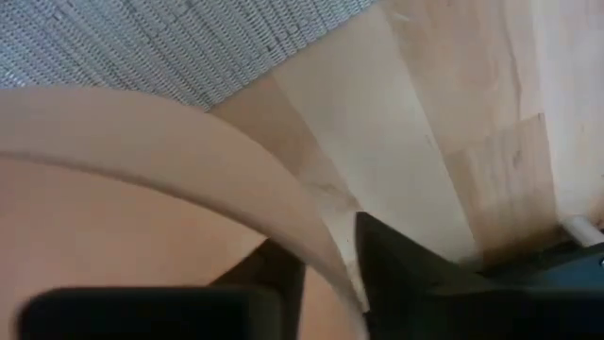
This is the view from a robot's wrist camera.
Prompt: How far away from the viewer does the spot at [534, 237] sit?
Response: The camera is 17.9 cm from the spot at [534, 237].

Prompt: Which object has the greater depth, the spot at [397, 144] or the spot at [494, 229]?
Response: The spot at [494, 229] is farther.

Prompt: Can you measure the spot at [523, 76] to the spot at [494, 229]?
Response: Close to 9.0 cm.

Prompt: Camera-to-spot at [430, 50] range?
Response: 12.9 cm.

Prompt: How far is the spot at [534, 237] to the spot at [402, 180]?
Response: That's roughly 9.3 cm.

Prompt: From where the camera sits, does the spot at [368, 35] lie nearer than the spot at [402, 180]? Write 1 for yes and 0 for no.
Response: 1

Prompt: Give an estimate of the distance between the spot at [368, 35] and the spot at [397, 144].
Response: About 5.4 cm apart.

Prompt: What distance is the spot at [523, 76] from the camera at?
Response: Roughly 13.3 cm.

